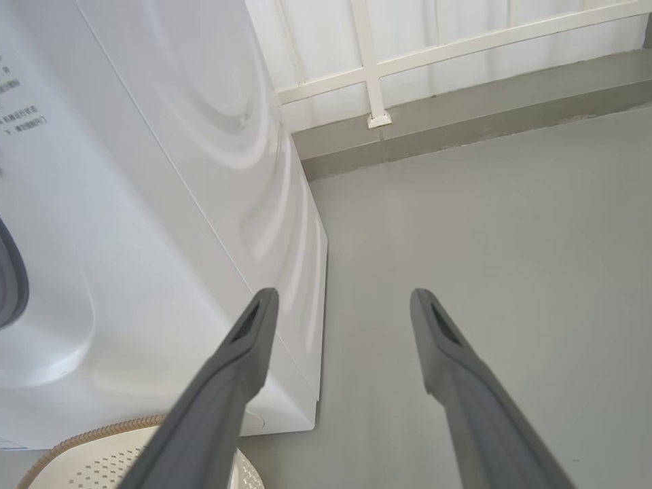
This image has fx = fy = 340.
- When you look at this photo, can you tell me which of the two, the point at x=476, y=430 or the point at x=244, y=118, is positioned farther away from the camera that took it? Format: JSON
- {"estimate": "point at x=244, y=118"}
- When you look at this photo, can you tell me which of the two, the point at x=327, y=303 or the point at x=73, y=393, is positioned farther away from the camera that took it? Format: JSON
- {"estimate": "point at x=327, y=303"}
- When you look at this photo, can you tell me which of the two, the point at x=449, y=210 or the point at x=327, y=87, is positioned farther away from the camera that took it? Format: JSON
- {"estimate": "point at x=327, y=87"}
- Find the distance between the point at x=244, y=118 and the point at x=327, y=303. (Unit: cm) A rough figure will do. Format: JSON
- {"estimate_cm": 37}
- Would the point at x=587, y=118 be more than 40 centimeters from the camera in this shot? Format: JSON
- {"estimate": true}
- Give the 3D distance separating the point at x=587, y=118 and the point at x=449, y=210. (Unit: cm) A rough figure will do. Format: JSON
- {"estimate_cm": 50}
